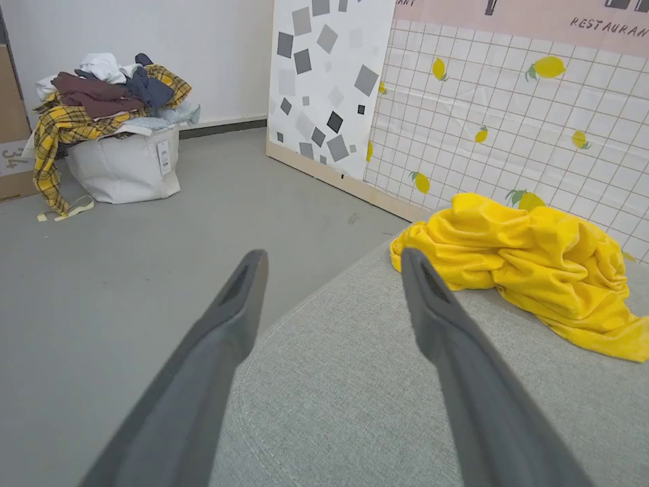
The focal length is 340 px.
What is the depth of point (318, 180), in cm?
144.9
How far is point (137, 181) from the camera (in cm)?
109.9
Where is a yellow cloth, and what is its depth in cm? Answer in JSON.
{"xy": [537, 253], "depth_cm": 30.1}
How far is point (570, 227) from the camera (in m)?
0.29
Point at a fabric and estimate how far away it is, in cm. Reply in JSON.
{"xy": [66, 124], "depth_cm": 89.4}
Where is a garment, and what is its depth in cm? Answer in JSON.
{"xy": [106, 98], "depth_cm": 92.0}
